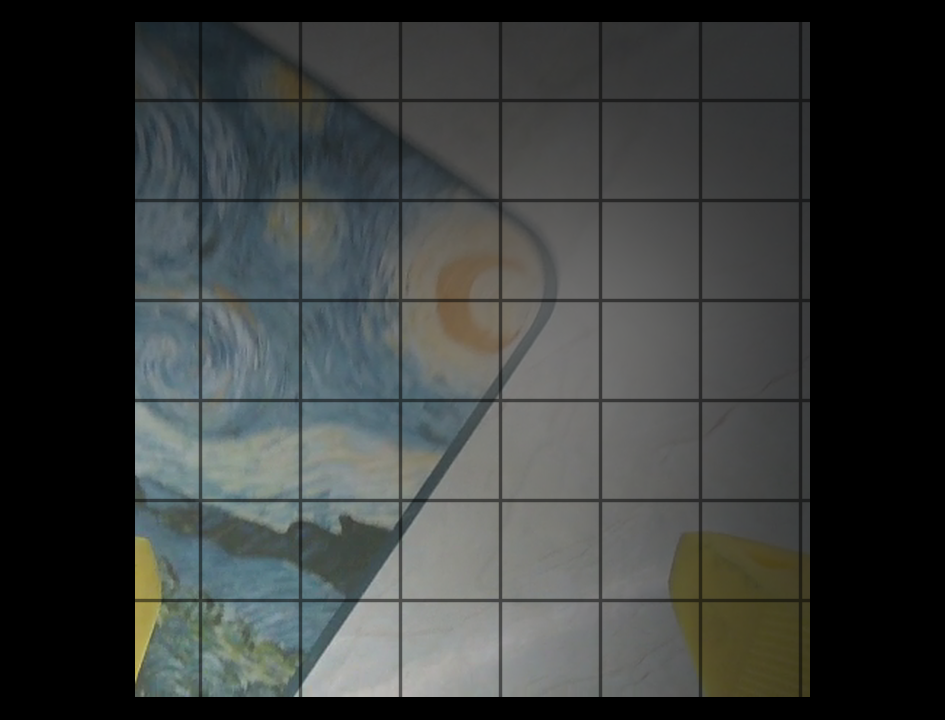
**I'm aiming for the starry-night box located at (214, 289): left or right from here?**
left

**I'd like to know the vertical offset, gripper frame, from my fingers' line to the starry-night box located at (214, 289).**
3.5 centimetres up

